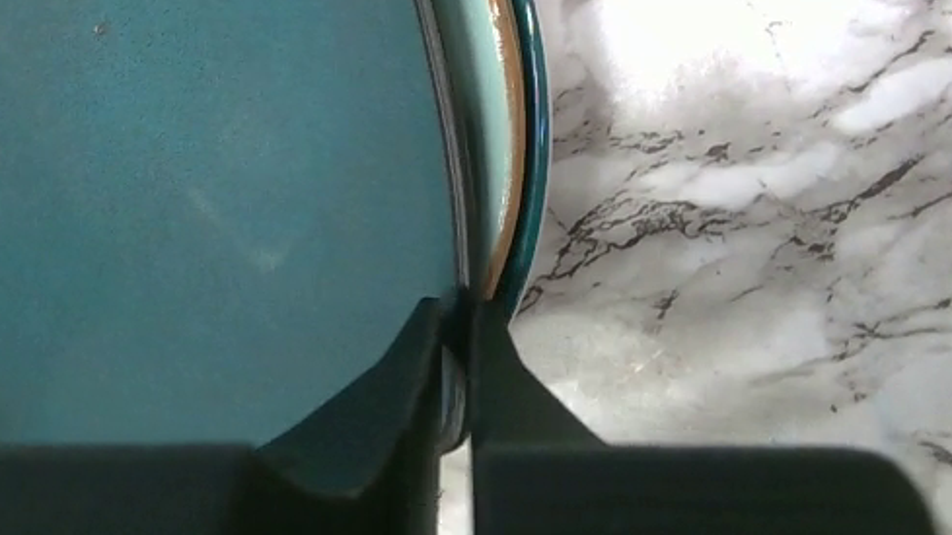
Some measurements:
Along the gripper's pointing direction, would the teal plate near (166, 203) lie beyond a 2 cm advance? -> Yes
Does the teal plate near (166, 203) appear on the right-hand side relative to the gripper? -> No
